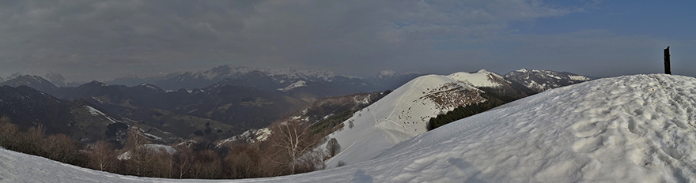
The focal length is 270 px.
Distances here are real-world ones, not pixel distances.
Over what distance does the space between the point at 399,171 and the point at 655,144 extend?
6696mm

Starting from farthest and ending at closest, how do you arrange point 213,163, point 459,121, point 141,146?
point 213,163 > point 141,146 > point 459,121

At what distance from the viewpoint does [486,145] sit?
9700 mm

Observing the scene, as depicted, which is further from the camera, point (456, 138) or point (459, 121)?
point (459, 121)

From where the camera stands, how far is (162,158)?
57.6m

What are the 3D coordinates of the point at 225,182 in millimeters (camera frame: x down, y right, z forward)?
(4153, -5594, 12320)

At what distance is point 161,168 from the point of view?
1917 inches

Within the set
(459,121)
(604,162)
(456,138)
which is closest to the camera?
(604,162)

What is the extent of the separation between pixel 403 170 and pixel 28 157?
597 inches

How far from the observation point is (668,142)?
21.9 ft

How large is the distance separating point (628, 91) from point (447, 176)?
798cm

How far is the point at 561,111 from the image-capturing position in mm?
10438

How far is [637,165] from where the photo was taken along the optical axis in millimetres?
6370

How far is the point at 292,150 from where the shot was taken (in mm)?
25603

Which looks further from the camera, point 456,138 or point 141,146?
point 141,146

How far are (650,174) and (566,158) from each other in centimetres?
151

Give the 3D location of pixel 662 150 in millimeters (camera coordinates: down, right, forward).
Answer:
(1423, 7600, 6515)

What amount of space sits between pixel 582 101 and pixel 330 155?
45754 mm

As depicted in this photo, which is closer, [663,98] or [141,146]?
[663,98]

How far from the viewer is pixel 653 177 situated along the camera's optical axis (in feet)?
19.6

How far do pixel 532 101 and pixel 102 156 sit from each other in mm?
54651

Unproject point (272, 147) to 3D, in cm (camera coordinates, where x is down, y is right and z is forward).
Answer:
(660, -882, 3160)

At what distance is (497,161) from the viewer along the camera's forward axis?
8342 millimetres
